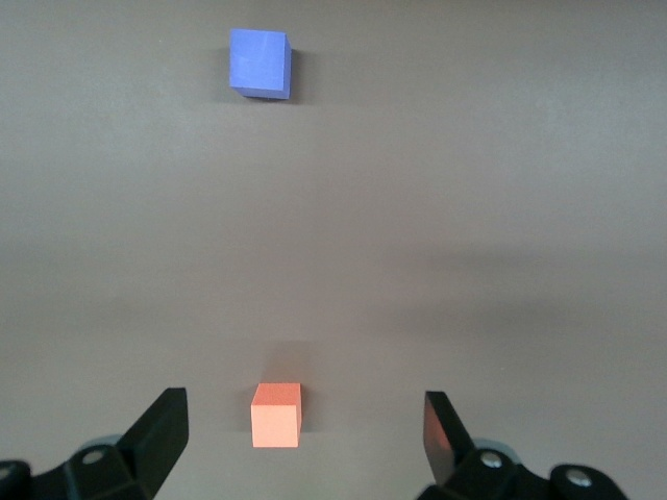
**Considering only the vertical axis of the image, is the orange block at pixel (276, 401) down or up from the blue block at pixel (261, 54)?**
down

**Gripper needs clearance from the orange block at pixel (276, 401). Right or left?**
right

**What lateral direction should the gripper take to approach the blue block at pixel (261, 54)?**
left

